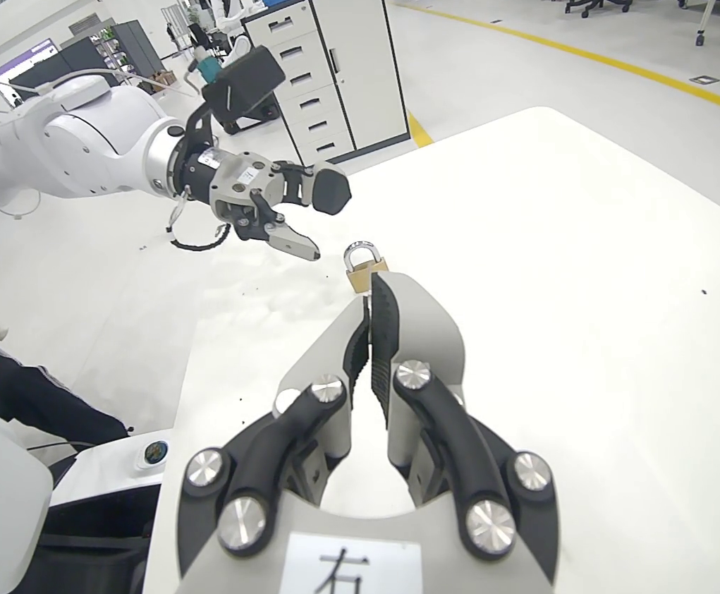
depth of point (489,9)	395 cm
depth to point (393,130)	195 cm
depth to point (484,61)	280 cm
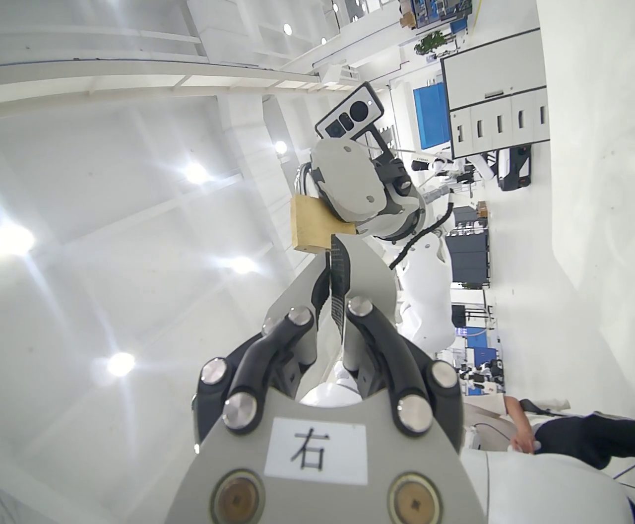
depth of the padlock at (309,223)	14 cm
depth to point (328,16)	614 cm
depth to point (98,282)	300 cm
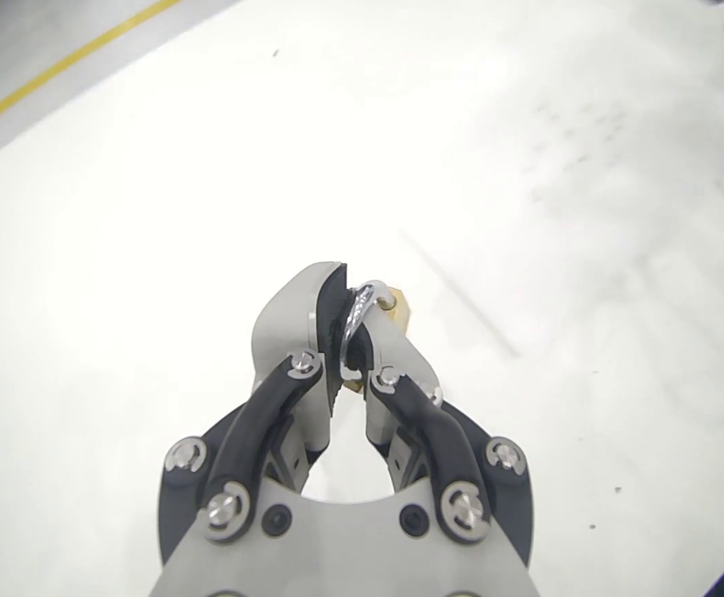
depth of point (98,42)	138 cm
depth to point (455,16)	29 cm
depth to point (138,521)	19 cm
